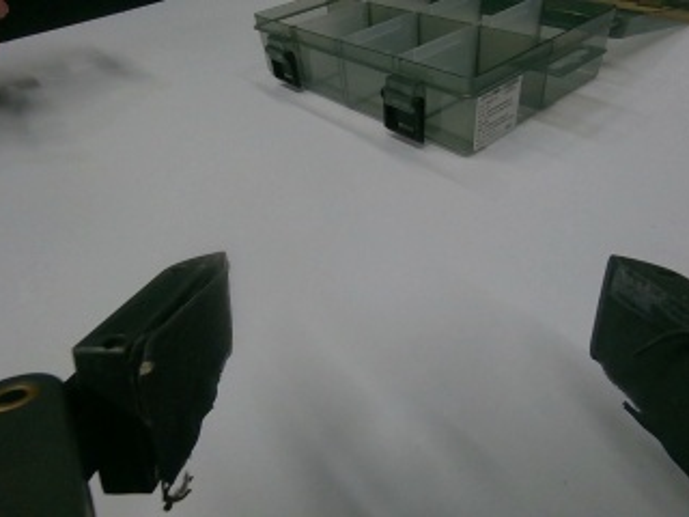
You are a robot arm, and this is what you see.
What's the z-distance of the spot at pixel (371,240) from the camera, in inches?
roughly 7.8 in

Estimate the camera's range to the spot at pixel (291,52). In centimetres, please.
roughly 30.2 cm

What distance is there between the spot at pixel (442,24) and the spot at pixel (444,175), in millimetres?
roughly 118 mm

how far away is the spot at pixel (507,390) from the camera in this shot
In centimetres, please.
roughly 13.9 cm

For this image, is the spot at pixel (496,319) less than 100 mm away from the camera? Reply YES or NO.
NO

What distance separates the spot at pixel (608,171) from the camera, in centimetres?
roughly 21.2 cm

